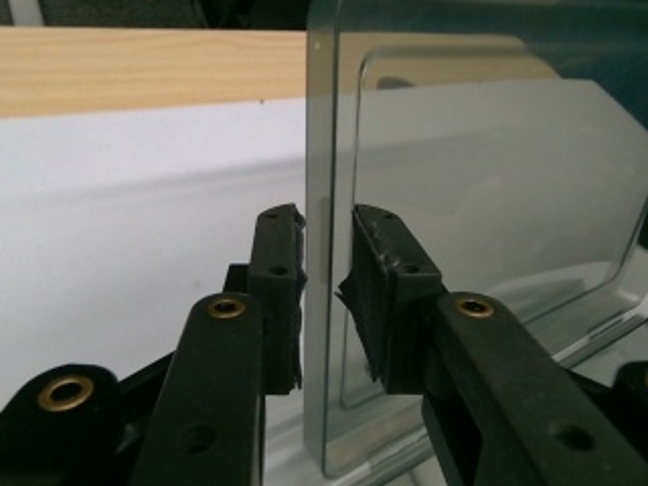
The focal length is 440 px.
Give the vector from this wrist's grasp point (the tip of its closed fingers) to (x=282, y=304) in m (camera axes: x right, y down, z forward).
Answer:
(-0.010, 0.004, -0.034)

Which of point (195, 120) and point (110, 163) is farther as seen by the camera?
point (195, 120)

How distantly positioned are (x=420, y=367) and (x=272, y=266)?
0.108 ft

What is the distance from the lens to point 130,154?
0.708 ft

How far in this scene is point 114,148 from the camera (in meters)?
0.214

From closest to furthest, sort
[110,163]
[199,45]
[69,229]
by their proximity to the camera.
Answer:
[69,229], [110,163], [199,45]

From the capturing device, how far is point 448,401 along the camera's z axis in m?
0.070

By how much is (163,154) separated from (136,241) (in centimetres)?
5.5

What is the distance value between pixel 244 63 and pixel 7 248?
21.6cm

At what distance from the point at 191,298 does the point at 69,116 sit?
11.7cm

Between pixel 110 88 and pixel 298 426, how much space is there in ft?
0.742

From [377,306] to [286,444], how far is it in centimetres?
11.1

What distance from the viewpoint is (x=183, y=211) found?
209 millimetres

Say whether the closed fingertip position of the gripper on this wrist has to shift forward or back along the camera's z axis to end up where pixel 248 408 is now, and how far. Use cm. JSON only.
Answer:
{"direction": "back", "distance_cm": 6.3}

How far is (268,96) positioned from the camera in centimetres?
31.3

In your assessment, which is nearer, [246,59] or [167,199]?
[167,199]

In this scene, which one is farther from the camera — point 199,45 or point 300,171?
point 199,45

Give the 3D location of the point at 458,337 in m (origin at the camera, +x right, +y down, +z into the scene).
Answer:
(0.019, 0.014, 0.065)

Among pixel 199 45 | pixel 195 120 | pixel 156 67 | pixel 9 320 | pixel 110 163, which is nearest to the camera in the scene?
pixel 9 320

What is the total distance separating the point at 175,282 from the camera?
18.8 cm

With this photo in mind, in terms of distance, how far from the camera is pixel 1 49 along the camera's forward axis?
24.7cm

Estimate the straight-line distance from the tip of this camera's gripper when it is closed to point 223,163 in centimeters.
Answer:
14.3

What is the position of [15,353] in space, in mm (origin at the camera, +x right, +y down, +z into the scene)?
(-112, 40, 151)

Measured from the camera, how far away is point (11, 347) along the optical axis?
0.496 ft

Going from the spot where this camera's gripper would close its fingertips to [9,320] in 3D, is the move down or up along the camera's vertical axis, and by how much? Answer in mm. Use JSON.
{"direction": "down", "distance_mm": 22}

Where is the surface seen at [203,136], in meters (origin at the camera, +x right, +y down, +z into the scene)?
(-0.067, -0.059, 0.240)

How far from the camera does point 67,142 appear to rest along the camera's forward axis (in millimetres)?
206
